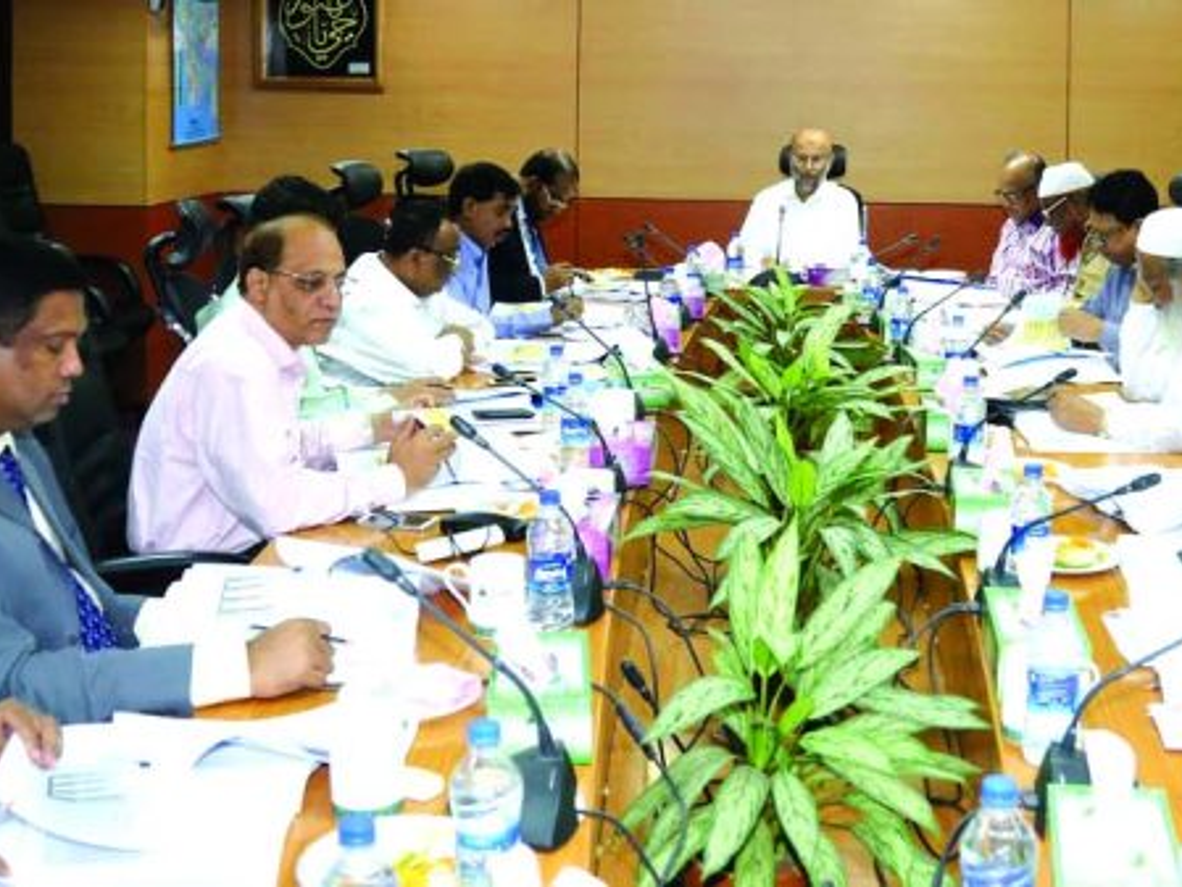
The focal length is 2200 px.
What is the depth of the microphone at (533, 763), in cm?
203.3
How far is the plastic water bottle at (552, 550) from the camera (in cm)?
274.4
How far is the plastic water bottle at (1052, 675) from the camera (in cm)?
229.3
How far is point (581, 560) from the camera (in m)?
2.801
